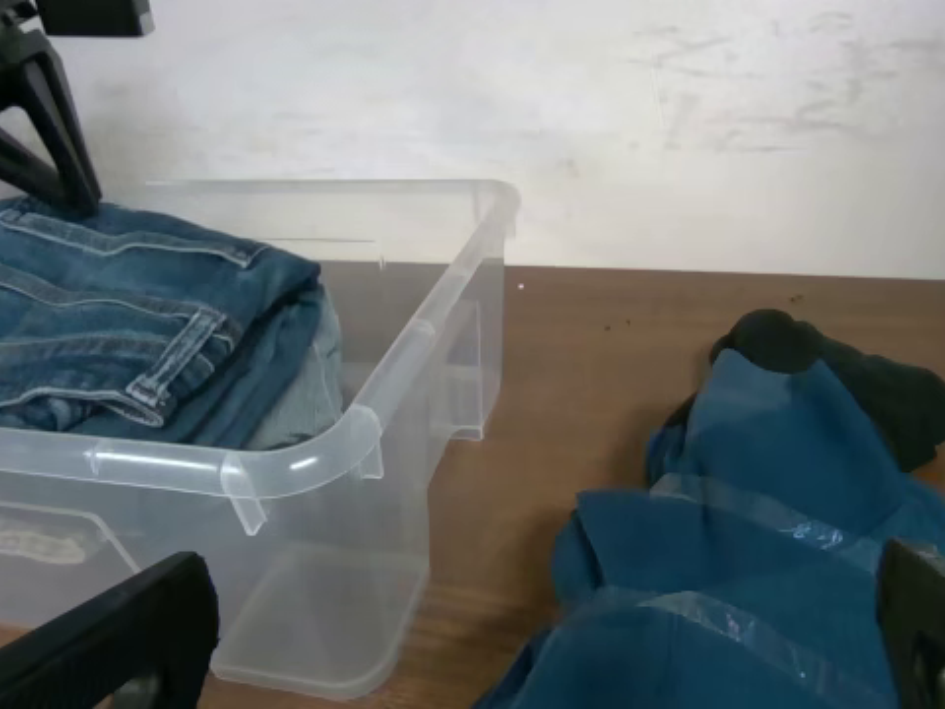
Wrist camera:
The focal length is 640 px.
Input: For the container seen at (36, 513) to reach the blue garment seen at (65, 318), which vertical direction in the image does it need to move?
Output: Up
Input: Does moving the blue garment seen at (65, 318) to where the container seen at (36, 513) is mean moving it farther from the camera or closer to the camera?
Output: Closer
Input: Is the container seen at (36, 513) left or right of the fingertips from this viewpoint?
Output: Left
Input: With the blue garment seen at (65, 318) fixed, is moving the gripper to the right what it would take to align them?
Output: Nope
